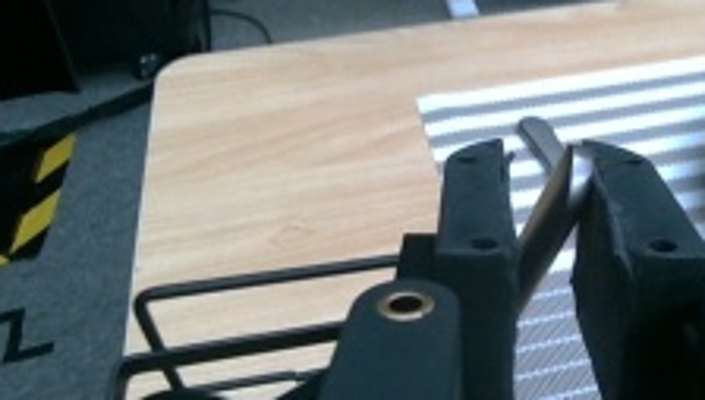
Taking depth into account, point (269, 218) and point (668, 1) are 341 millimeters apart.
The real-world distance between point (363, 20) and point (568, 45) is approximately 1251 millimeters.
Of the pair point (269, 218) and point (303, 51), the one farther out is point (303, 51).
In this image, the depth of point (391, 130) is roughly 409 millimeters.
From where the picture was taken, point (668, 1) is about 480 millimeters away.
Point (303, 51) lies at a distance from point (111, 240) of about 860 millimeters.
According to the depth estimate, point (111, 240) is 1239 millimeters from the camera.
